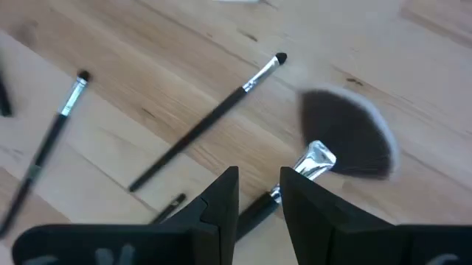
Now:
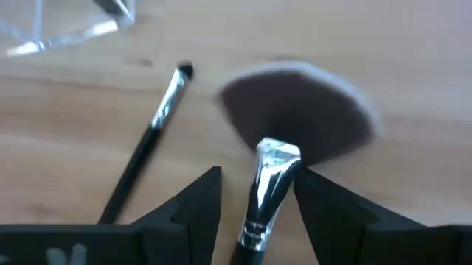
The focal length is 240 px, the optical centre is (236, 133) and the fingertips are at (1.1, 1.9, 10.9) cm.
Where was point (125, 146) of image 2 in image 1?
[218, 94]
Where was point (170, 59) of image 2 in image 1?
[271, 43]
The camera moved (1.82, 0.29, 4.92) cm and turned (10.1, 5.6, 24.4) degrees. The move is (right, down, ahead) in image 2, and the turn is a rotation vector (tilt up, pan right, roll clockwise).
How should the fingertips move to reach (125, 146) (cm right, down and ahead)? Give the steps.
In image 1: (218, 94)
Lens distortion: small
With the camera's turn undone = (218, 94) rotated by (-10.1, -5.6, -24.4) degrees = (189, 151)
Disparity in x = 189 - 125 = 64 px
Pixels from centre = 189 - 236 = -47 px
Depth = (focal length · move right - pixels from centre · move ahead) / disparity = (240 · 1.82 - (-47) · 4.92) / 64 = (436.8 - (-231.24)) / 64 = 668.04 / 64 = 10.4 cm
Right of the camera = (x - centre x) · depth / focal length = (125 - 236) · 10.4 / 240 = -4.8 cm
Down from the camera = (y - centre y) · depth / focal length = (146 - 133) · 10.4 / 240 = 0.6 cm
Offset = (right, down, depth) - fingertips = (-4.8, 0.6, 10.4) - (1.1, 1.9, 10.9) = (-5.9, -1.3, -0.5) cm
Would the fingertips close on that exact spot? no
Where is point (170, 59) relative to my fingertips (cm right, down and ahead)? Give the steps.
In image 1: (271, 43)
Lens distortion: small
With the camera's turn undone = (271, 43) rotated by (-10.1, -5.6, -24.4) degrees = (217, 87)
Disparity in x = 217 - 170 = 47 px
Pixels from centre = 217 - 236 = -19 px
Depth = (focal length · move right - pixels from centre · move ahead) / disparity = (240 · 1.82 - (-19) · 4.92) / 47 = (436.8 - (-93.48)) / 47 = 530.28 / 47 = 11.3 cm
Right of the camera = (x - centre x) · depth / focal length = (170 - 236) · 11.3 / 240 = -3.1 cm
Down from the camera = (y - centre y) · depth / focal length = (59 - 133) · 11.3 / 240 = -3.5 cm
Offset = (right, down, depth) - fingertips = (-3.1, -3.5, 11.3) - (1.1, 1.9, 10.9) = (-4.2, -5.4, 0.4) cm
Would the fingertips close on that exact spot? no
